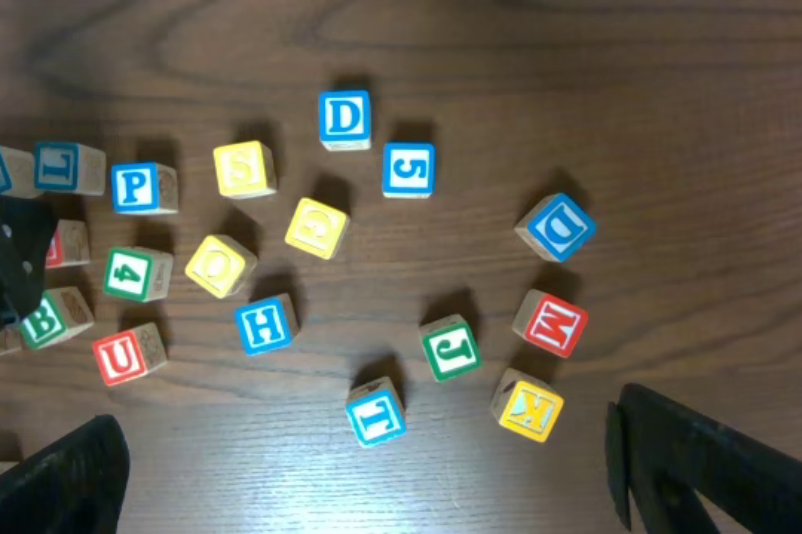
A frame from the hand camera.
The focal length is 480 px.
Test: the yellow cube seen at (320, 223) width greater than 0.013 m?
Yes

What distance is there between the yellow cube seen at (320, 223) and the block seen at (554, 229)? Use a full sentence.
The estimated distance from the block seen at (554, 229) to the yellow cube seen at (320, 223) is 0.139 m.

